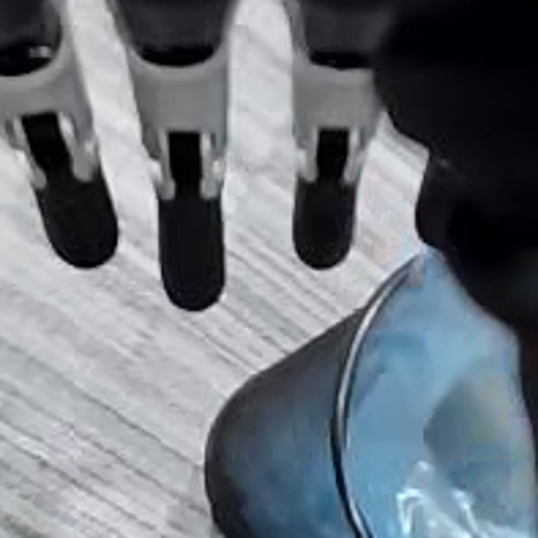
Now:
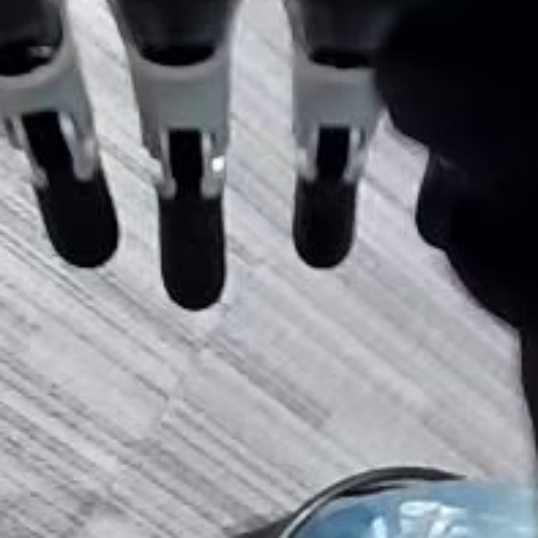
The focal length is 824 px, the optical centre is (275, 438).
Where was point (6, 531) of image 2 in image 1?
[86, 342]
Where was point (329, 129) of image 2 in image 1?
on the gripper
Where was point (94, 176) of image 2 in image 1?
on the gripper
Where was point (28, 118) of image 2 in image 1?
on the gripper
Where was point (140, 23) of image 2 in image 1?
on the gripper
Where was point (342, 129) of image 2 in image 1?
on the gripper
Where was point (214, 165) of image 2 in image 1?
on the gripper
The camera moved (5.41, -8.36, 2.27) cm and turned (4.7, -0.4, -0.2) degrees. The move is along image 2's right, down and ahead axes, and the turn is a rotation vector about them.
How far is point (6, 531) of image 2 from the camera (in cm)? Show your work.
Match in image 1: (86, 342)
Lens distortion: small
Without the rotation = (86, 342) rotated by (-4.7, 0.4, 0.2) degrees = (93, 409)
Parallax in y = 409 - 531 = -122 px
Pixels from centre = 409 - 438 = -29 px
Depth = (focal length · move down - pixels from centre · move ahead) / parallax = (824 · (-8.36) - (-29) · 2.27) / (-122) = (-6888.64 - (-65.83)) / (-122) = -6822.81 / (-122) = 55.9 cm
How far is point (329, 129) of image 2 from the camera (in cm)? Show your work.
Match in image 1: it moves with the camera, so can't triangulate
Estimated depth ≈ 14.8 cm
